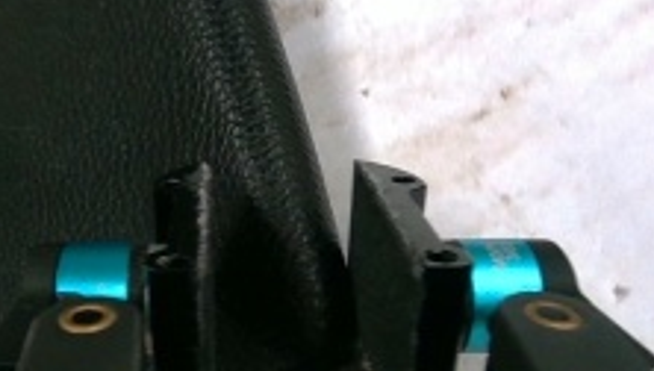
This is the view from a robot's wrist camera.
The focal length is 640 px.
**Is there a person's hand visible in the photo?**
No, there isn't.

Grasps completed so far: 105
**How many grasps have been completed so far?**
105 grasps

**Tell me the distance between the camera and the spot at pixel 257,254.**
10.0 cm

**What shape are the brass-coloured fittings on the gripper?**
Round, like rings

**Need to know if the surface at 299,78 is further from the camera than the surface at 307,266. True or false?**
true

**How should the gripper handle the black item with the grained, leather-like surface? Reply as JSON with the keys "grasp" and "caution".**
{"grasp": "close the jaws gently on its edge", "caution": "avoid scratching the grained surface"}

